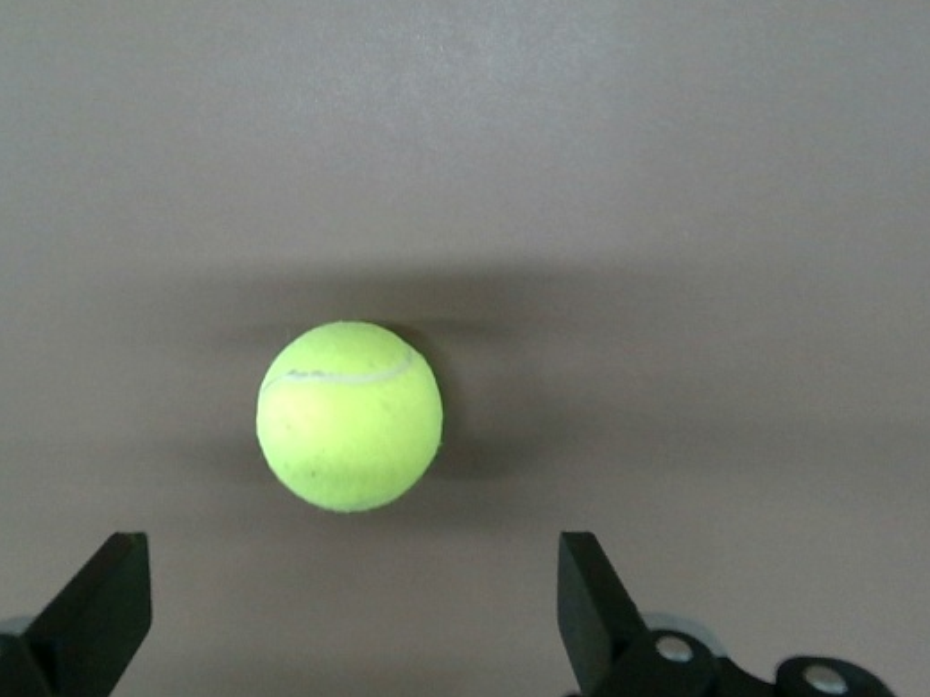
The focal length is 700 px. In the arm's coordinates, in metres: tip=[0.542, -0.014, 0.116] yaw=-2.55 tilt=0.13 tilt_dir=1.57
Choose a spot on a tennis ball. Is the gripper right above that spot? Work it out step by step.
Tennis ball: pixel (352, 413)
Spot straight below the gripper: (386, 417)
Error right in the picture ≈ -0.012 m
Error up in the picture ≈ 0.002 m
Picture right, in the arm's axes = (cos(yaw), sin(yaw)) = (cos(-2.55), sin(-2.55)) = (-0.830, -0.558)
Picture up, in the arm's axes = (-sin(yaw), cos(yaw)) = (0.558, -0.830)
Move = error right × picture right + error up × picture up = -0.012 × (-0.830, -0.558) + 0.002 × (0.558, -0.830) = (0.011, 0.005) m
Target = tip + move = (0.542, -0.014) + (0.011, 0.005) = (0.553, -0.009) m
Distance to move = √(0.011² + 0.005²) = 0.012 m
Lined up (within 0.02 m)? 0.012 < 0.02, so yes
